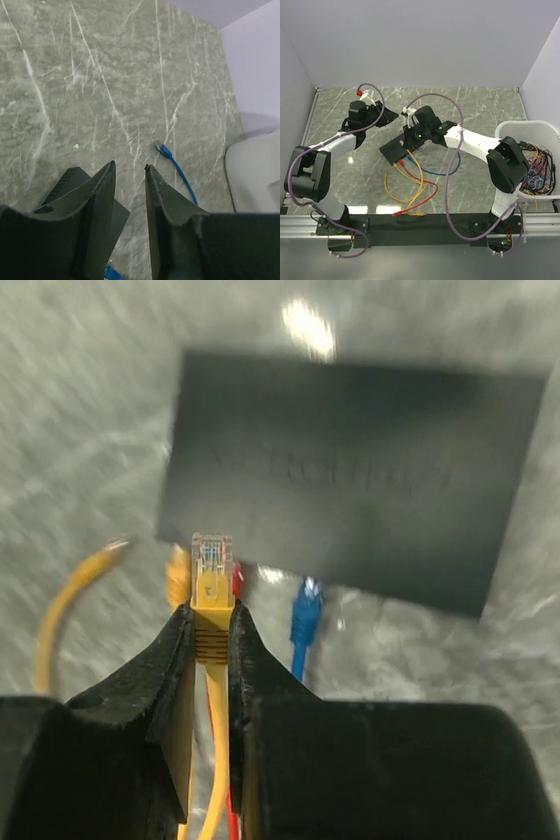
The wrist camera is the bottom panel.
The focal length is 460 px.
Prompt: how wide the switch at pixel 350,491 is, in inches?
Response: 4.0 in

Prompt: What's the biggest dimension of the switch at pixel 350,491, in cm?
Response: 16.3 cm

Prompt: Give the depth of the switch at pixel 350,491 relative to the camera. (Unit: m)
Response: 0.212 m

